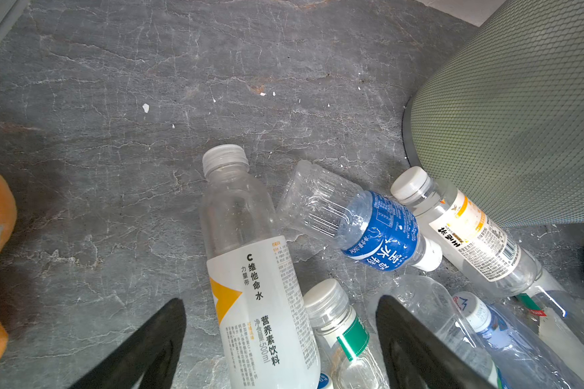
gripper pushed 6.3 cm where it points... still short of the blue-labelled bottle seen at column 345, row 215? Yes
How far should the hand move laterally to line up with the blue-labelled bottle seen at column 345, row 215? Maybe 2.2 in to the right.
